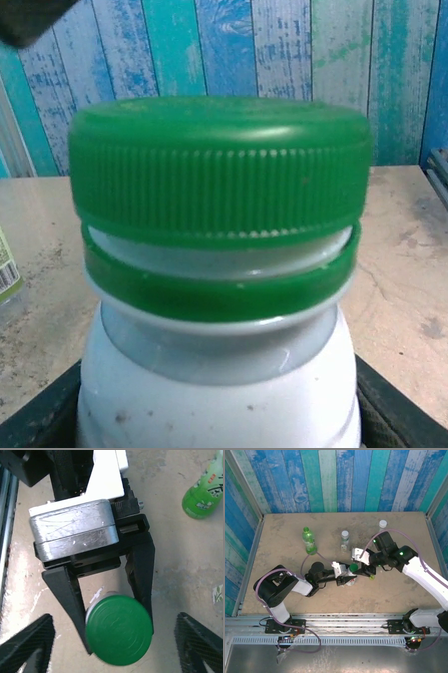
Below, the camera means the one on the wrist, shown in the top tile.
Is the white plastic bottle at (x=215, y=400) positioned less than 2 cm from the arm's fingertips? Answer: No.
